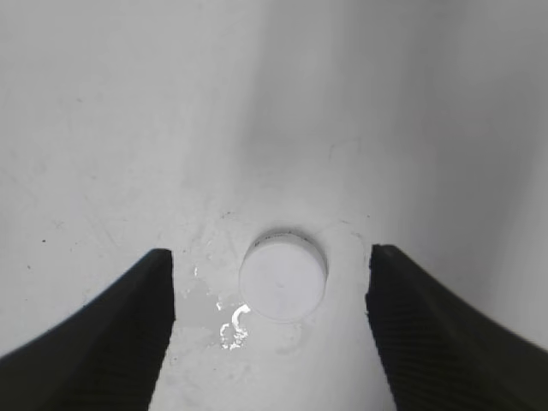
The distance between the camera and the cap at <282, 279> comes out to 0.179 metres.
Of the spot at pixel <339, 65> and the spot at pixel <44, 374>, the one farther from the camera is the spot at pixel <339, 65>.
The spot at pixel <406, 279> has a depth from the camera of 0.096 metres.
